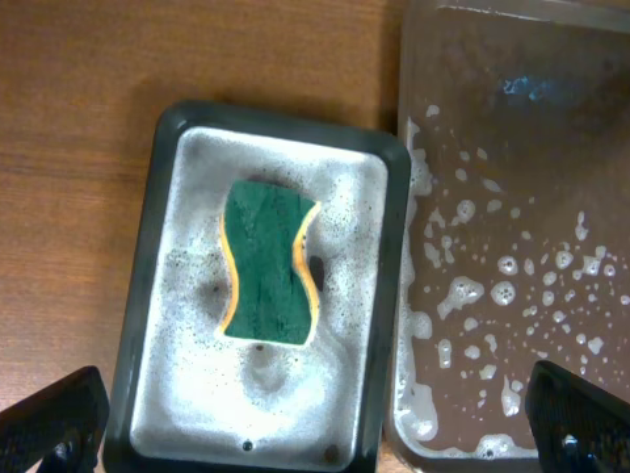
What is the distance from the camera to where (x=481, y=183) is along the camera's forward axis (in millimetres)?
369

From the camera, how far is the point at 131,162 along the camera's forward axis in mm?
337

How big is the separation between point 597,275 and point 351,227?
0.750 feet

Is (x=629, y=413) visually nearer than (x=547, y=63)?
Yes

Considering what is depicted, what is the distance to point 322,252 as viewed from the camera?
0.343 m

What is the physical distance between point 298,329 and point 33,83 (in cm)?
28.2

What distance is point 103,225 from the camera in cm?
33.0

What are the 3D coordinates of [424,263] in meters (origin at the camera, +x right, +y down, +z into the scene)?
(0.092, 0.023, 0.356)

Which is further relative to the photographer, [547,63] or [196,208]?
[547,63]

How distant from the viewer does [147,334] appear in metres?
0.322

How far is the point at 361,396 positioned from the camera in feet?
1.094

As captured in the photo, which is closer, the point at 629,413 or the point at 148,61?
the point at 629,413

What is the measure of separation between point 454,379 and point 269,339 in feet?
0.529

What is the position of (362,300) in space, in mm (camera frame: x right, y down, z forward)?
(39, 51, 343)

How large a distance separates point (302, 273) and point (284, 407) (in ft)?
0.352

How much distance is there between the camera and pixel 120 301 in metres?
0.327

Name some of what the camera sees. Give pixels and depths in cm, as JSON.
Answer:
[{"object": "small black tray", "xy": [142, 302], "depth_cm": 31.6}, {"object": "green sponge", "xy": [271, 263], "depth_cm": 31.0}]

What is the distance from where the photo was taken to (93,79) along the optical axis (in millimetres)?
340
